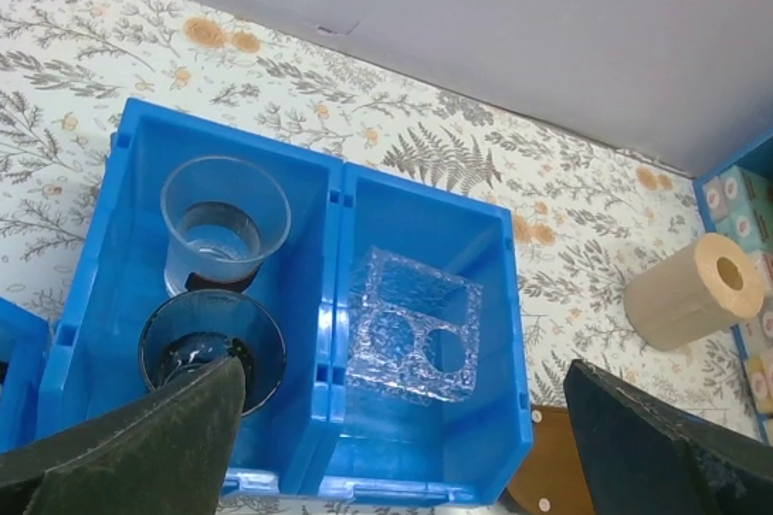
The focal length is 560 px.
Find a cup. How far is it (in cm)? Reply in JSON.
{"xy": [204, 325], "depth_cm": 36.0}
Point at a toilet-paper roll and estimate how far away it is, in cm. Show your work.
Location: (707, 287)
Endpoints: (637, 331), (751, 262)
Span in the image = √((751 - 637)² + (331 - 262)²) = 133 px
Physical span ≈ 14.7 cm
Distance from the camera = focal length · physical span / span in the image = 560 · 14.7 / 133 = 61.9 cm
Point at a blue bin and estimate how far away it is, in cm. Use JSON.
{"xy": [10, 335], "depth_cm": 32.8}
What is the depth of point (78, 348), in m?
0.301
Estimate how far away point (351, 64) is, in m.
0.633
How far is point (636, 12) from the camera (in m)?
0.633
